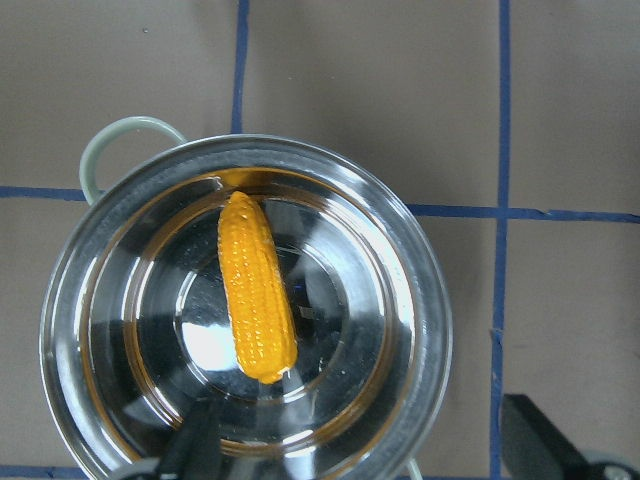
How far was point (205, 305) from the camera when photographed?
0.369 metres

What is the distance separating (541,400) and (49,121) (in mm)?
496

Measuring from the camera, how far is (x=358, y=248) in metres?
0.336

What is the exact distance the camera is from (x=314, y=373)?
37.0cm

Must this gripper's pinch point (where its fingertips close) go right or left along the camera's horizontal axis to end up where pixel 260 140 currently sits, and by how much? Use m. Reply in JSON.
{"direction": "left", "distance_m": 0.049}

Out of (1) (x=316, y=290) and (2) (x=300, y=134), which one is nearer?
(1) (x=316, y=290)

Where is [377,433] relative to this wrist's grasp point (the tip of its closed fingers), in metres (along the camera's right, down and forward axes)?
(0.021, 0.060, 0.122)

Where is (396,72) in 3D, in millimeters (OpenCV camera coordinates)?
(63, -148, 416)

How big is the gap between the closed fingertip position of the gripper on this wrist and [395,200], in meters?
0.146

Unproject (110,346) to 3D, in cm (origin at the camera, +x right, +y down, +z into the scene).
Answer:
(-14.2, 7.2, 30.5)

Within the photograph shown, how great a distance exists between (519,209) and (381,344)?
0.591ft

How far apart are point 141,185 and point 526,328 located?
335 mm

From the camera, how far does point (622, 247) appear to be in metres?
0.415

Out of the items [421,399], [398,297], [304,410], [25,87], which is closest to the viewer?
[421,399]

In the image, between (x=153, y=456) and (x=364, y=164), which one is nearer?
(x=153, y=456)

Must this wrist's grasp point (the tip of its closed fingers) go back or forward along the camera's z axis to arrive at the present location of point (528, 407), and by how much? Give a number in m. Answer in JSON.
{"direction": "back", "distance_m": 0.026}

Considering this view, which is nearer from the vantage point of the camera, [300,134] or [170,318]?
[170,318]

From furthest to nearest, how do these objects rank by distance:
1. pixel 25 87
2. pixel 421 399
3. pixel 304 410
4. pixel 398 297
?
pixel 25 87, pixel 304 410, pixel 398 297, pixel 421 399

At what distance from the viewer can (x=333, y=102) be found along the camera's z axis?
0.413 meters

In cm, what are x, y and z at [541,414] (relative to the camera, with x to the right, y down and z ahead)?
(6.1, 5.0, 13.0)

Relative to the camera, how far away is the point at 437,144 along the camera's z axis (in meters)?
0.414

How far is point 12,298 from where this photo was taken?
1.294 feet

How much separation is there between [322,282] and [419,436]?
5.67 inches

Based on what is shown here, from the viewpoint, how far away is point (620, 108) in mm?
422

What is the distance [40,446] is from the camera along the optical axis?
1.274 feet

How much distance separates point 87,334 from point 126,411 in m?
0.057

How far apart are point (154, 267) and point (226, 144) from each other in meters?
0.119
